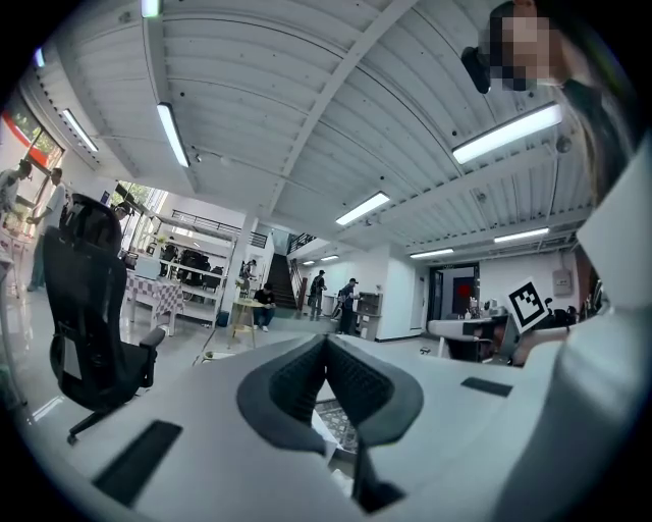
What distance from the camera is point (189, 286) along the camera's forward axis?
2.527 m

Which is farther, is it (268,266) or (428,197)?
(268,266)

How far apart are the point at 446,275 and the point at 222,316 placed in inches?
252.93

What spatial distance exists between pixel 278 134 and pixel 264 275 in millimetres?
3810

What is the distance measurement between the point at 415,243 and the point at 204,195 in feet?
18.406

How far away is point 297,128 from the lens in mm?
1505

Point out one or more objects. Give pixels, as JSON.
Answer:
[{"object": "ribbed ceiling", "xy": [305, 103]}]

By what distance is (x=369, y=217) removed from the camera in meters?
3.200

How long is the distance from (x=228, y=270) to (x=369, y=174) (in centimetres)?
325.3

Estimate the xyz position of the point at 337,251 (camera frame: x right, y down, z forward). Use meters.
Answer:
(0.441, -0.304, 5.124)

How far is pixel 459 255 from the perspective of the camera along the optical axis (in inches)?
149.60

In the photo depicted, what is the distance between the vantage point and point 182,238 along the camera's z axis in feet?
8.511

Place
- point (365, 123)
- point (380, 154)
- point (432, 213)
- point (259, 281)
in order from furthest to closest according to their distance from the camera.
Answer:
point (259, 281), point (432, 213), point (380, 154), point (365, 123)

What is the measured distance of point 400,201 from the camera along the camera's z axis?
8.225 ft

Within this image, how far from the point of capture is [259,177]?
2.467 m

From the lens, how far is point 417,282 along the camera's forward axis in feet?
14.618

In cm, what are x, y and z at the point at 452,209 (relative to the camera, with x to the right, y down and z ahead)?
(241.4, -95.9, 231.9)

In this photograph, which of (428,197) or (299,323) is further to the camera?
(299,323)
